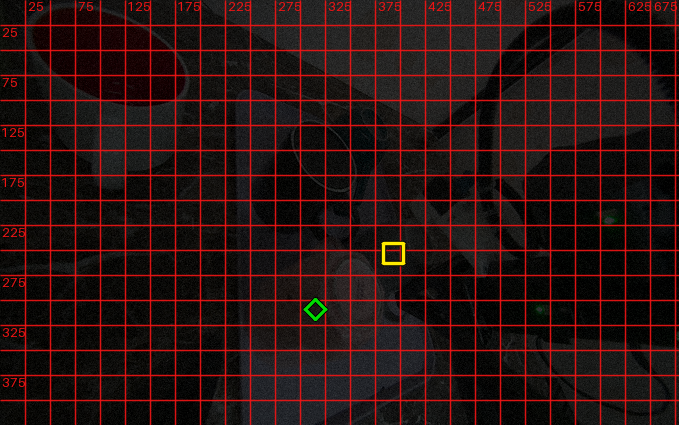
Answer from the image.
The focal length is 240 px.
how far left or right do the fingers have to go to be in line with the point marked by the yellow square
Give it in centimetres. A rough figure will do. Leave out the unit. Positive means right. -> 6
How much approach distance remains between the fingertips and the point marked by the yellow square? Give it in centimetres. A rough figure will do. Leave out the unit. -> 14
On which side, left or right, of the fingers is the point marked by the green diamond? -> left
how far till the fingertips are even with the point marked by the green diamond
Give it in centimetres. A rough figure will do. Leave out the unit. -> 5
